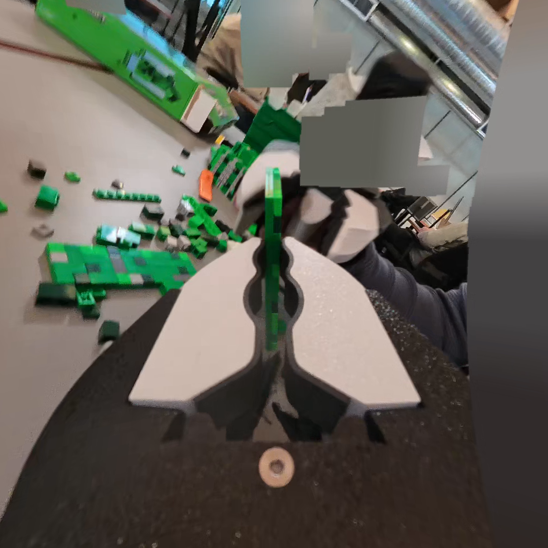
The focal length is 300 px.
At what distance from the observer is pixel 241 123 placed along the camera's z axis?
204.8 centimetres

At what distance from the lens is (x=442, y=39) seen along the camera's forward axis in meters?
4.156

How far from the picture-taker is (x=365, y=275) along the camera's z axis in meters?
0.314

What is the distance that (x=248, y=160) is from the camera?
0.408 metres

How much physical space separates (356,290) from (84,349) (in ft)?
0.450

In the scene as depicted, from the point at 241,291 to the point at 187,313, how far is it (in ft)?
0.059

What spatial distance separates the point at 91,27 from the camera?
456 mm

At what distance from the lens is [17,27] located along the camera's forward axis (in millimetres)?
379

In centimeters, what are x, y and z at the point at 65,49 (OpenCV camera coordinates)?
(-31.7, -34.3, 43.5)

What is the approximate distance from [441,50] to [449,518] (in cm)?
606.9

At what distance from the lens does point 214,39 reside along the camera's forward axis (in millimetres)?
1777

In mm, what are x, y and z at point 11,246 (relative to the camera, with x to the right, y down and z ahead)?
(-146, -16, 163)

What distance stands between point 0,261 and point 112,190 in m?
0.114

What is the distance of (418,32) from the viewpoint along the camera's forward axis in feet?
14.307

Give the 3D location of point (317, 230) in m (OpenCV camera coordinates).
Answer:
(0.030, -0.030, 0.204)

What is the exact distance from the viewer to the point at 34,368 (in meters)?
0.131

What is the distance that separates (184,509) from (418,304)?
35.5cm

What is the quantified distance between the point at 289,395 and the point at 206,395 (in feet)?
0.077
